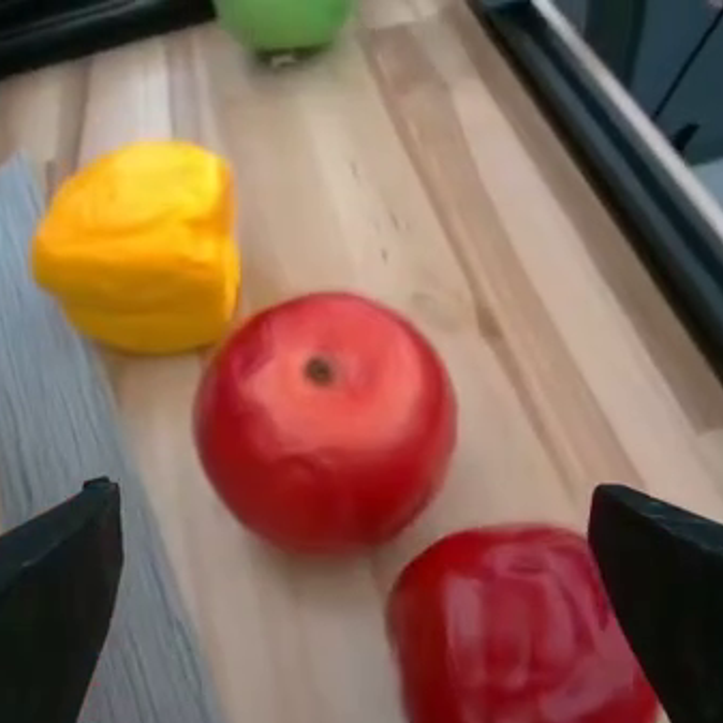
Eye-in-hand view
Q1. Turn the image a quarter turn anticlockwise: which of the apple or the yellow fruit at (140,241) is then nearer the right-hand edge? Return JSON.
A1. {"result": "the apple"}

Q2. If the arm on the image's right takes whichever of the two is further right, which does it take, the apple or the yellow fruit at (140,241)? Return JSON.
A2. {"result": "the apple"}

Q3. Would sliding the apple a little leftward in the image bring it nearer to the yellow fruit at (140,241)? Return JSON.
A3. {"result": "yes"}

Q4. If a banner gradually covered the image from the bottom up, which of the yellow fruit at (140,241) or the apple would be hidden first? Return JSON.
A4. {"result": "the apple"}

